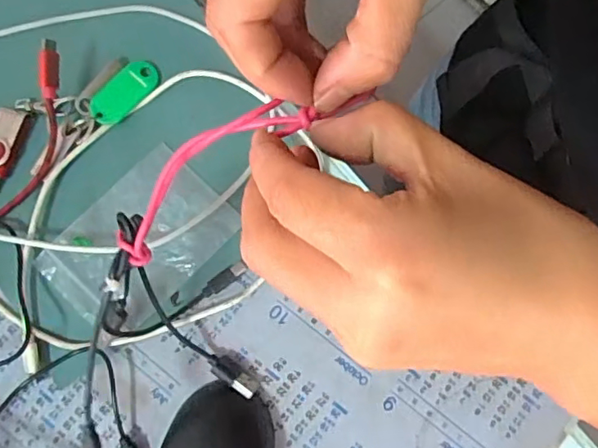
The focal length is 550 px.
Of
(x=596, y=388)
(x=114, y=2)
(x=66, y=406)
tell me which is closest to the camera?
(x=596, y=388)

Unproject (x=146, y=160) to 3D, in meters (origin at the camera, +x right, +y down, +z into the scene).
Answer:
(-0.090, -0.038, 0.329)

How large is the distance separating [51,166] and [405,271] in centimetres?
26.1

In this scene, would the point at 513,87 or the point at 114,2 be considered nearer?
the point at 513,87

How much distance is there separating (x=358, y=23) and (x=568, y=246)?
3.45 inches

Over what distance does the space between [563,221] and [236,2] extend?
109 millimetres

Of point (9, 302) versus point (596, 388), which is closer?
point (596, 388)

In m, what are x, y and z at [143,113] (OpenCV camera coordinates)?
(-0.094, -0.067, 0.335)

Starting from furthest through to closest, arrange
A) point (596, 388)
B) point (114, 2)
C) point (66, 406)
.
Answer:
point (114, 2)
point (66, 406)
point (596, 388)

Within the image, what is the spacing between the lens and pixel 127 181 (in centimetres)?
32.3

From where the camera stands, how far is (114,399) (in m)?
0.309

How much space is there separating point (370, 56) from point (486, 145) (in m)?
0.193

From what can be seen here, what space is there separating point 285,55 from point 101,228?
190mm

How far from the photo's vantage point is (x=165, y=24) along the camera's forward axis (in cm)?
34.8

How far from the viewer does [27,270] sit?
31.5 cm

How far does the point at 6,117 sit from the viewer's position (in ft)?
1.064

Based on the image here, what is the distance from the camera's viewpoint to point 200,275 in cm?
31.7

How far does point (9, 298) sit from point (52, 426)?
0.075 meters

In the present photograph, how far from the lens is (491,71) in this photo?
321mm

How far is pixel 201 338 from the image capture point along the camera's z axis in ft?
1.028

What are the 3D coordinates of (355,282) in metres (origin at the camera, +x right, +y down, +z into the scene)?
(0.014, 0.015, 0.139)

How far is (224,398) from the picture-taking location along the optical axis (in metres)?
0.297
